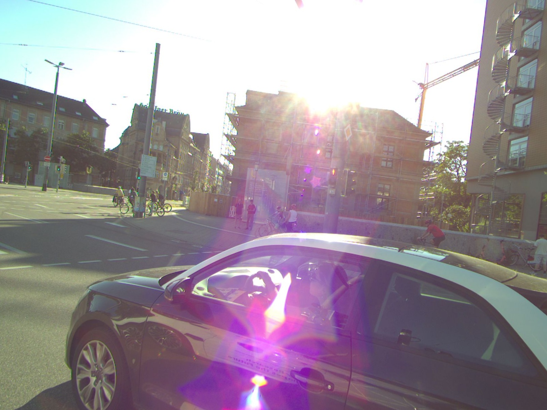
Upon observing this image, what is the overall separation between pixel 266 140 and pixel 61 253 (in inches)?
1089

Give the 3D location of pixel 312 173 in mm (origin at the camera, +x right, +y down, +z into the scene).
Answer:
(4063, -3114, 34658)

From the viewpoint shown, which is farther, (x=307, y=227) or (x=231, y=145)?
(x=231, y=145)

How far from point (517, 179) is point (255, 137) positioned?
2646cm

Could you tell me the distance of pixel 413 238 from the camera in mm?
17360

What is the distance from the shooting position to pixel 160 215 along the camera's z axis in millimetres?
24014

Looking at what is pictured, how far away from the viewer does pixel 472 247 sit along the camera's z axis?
1690 cm

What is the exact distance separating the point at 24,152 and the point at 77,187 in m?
14.3

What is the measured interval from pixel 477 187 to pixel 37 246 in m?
42.2

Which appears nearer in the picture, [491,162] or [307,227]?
[307,227]

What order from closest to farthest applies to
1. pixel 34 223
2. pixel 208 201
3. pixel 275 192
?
pixel 34 223 → pixel 275 192 → pixel 208 201

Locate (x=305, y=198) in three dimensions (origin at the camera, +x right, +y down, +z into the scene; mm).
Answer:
(3309, -640, 34655)

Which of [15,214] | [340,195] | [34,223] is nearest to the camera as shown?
[340,195]

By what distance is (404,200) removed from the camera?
33968mm

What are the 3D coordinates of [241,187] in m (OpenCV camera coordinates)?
(-3.32, -1.75, 35.66)

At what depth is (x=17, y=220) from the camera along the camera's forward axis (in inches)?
520

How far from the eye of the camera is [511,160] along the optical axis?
30.4 meters

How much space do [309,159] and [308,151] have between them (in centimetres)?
77

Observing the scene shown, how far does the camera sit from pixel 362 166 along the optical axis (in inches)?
1388

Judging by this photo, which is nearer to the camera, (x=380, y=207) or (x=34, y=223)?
(x=34, y=223)

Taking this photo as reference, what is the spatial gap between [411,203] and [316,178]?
34.7ft

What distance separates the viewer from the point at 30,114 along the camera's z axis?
244 feet

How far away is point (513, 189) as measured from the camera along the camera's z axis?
32039mm
